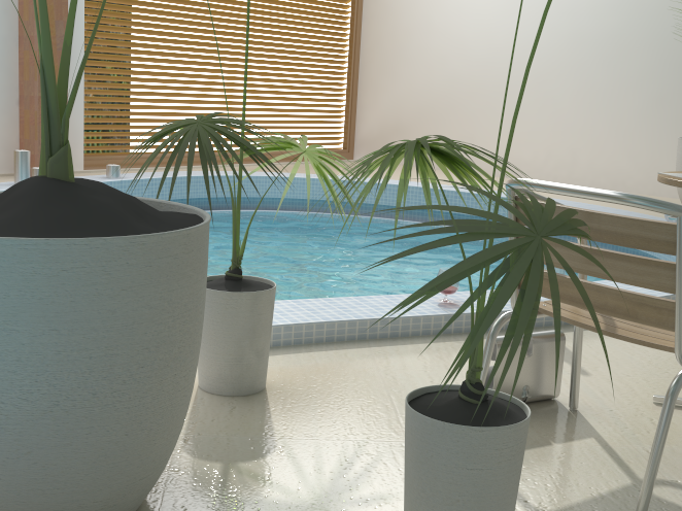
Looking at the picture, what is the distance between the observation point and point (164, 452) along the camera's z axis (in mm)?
1879

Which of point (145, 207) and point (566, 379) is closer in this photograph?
point (145, 207)

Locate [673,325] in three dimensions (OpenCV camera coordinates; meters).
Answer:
(0.76, 0.16, 2.10)

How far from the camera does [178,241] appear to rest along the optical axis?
1739 millimetres

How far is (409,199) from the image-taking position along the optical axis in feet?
27.5

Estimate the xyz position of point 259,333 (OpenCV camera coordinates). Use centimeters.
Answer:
(-24, 23, 272)

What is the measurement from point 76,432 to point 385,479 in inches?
33.0

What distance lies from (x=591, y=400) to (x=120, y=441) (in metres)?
1.69

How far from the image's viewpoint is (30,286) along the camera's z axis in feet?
5.18

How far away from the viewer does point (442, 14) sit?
10880 mm

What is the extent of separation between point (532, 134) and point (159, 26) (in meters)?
4.25

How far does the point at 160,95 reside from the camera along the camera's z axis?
9.73m

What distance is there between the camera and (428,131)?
1118 centimetres

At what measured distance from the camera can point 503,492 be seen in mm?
1750

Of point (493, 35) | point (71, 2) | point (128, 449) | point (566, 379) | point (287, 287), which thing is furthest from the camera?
point (493, 35)

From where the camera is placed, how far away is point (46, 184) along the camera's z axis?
5.90 ft

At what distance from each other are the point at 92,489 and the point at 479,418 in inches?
29.8

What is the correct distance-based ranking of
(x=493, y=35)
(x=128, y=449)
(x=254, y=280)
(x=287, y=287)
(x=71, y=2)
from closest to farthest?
(x=128, y=449) → (x=71, y=2) → (x=254, y=280) → (x=287, y=287) → (x=493, y=35)

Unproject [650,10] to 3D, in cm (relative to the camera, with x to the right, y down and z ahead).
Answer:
(312, -247, 931)

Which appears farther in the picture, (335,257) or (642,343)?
(335,257)

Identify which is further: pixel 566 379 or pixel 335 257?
pixel 335 257

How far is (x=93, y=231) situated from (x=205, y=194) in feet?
21.7

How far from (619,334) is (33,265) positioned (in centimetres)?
146
